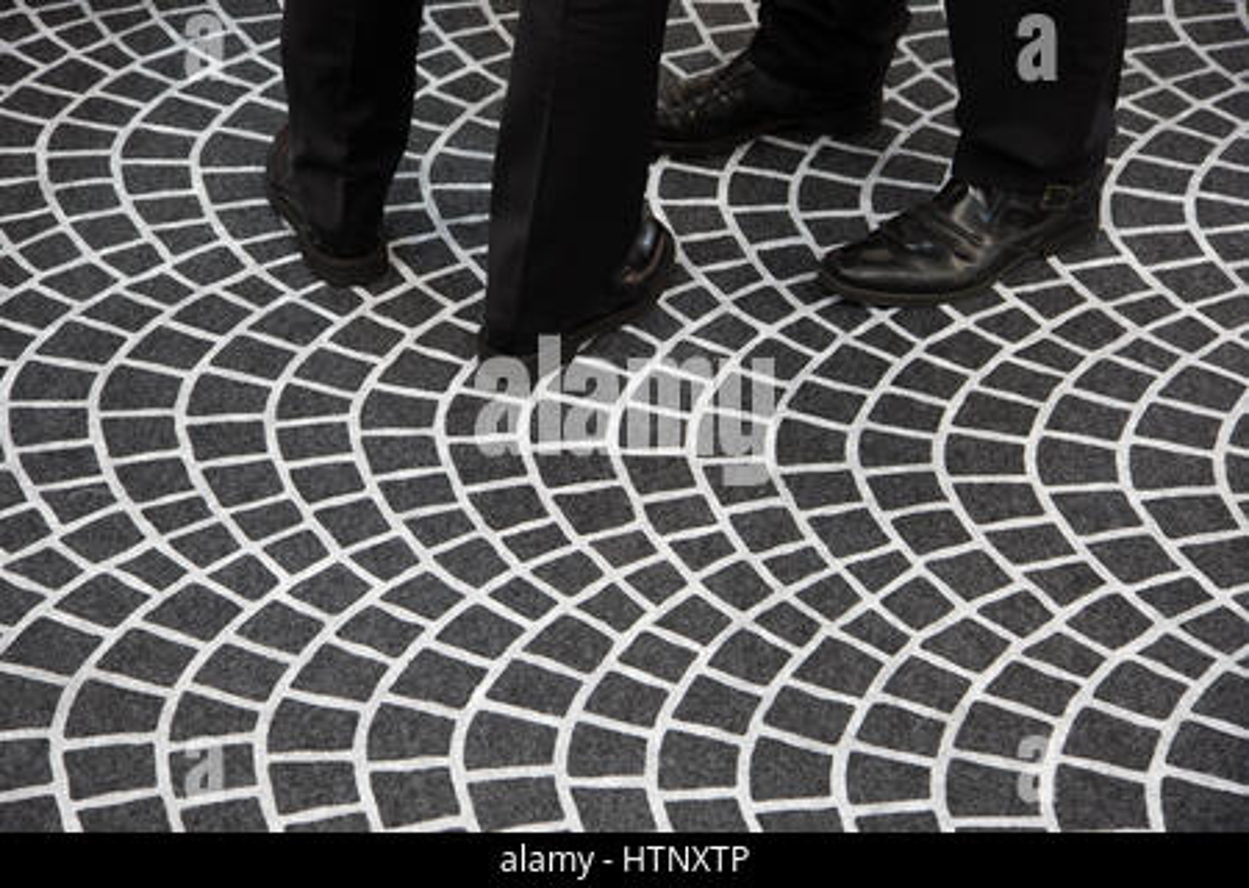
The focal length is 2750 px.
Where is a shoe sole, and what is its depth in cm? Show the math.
Location: (956, 292)
Edges: (828, 292), (1100, 231)
Size in the image = sqrt((1100 - 828)**2 + (292 - 231)**2) = 279 px
Physical size ~ 26.3 cm
Distance = focal length * physical size / size in the image = 2750 * 26.3 / 279 = 259.2 cm
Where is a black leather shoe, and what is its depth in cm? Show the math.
Location: (961, 245)
Edges: (822, 284), (1100, 203)
Size in the image = sqrt((1100 - 822)**2 + (284 - 203)**2) = 290 px
Physical size ~ 27.2 cm
Distance = focal length * physical size / size in the image = 2750 * 27.2 / 290 = 257.9 cm
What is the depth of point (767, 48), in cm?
271.8
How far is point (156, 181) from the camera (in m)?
2.67
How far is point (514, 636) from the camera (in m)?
2.25
